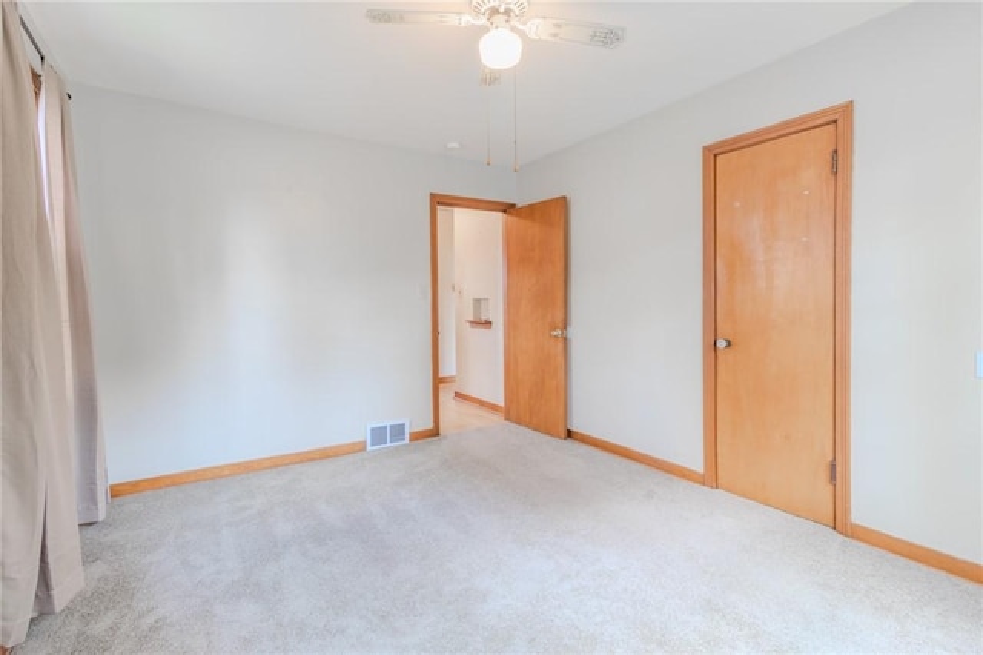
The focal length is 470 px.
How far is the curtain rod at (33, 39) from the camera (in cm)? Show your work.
Endpoints: (19, 17), (44, 61)
Physical size ≈ 23.5 cm
Apparent size = √((44 - 19)² + (61 - 17)²) = 51 px
Depth = focal length · physical size / apparent size = 470 · 23.5 / 51 = 216.6 cm
